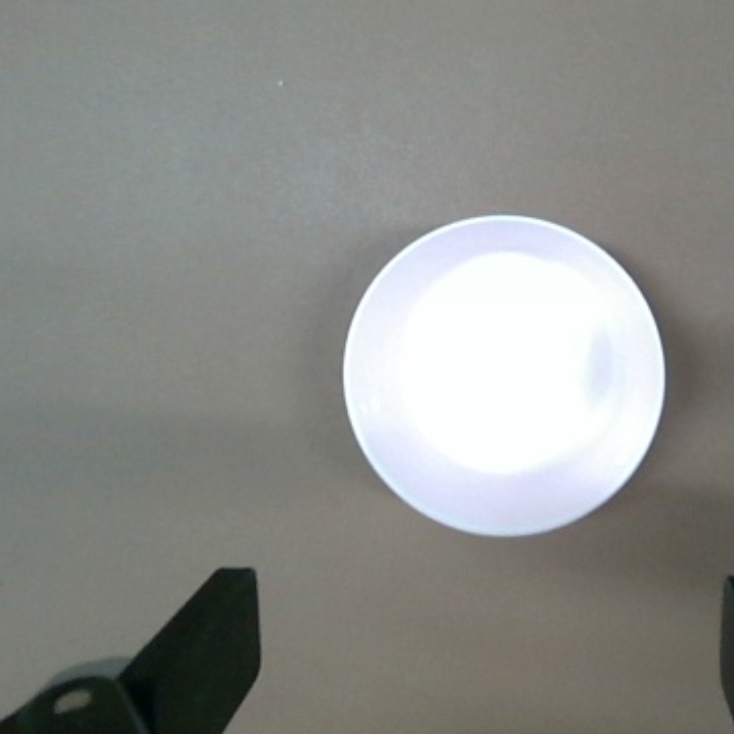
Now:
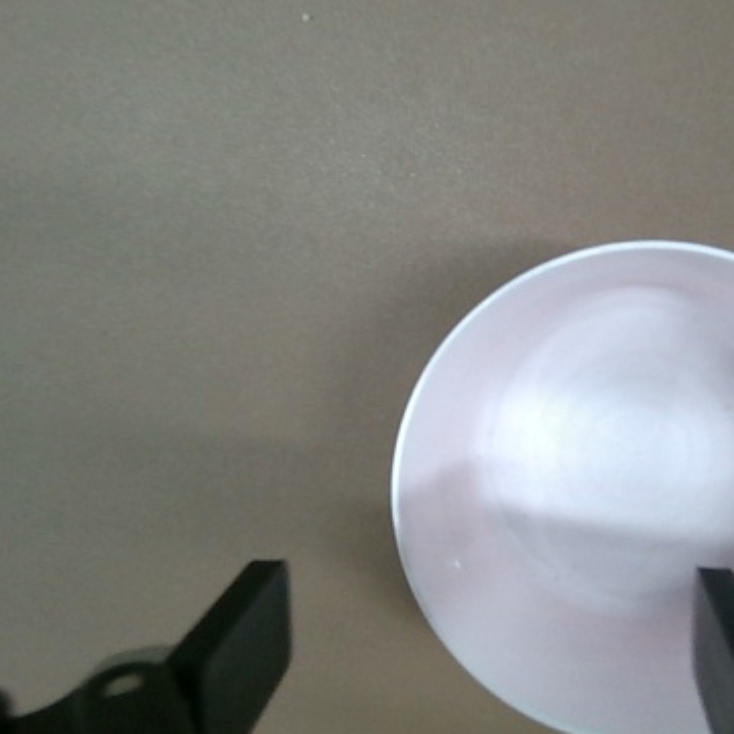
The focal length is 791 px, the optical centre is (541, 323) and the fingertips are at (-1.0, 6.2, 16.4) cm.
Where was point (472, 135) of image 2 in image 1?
[394, 155]
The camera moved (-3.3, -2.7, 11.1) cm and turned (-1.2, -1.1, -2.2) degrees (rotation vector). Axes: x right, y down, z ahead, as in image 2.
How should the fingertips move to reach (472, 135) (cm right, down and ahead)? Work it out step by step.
In image 1: (394, 155)
Lens distortion: small
With the camera's turn undone = (394, 155) rotated by (1.2, 1.1, 2.2) degrees = (416, 133)
Parallax in x = 416 − 472 = -56 px
Pixels from centre = 416 − 541 = -125 px
Depth = (focal length × move right − pixels from centre × move ahead) / parallax = (791 × (-3.3) − (-125) × 11.1) / (-56) = (-2610.3 − (-1387.5)) / (-56) = -1222.8 / (-56) = 21.8 cm
Right of the camera = (x − centre x) × depth / focal length = (472 − 541) × 21.8 / 791 = -1.9 cm
Down from the camera = (y − centre y) × depth / focal length = (135 − 323) × 21.8 / 791 = -5.2 cm
Offset = (right, down, depth) − fingertips = (-1.9, -5.2, 21.8) − (-1.0, 6.2, 16.4) = (-0.9, -11.4, 5.4) cm
Between the fingers? no
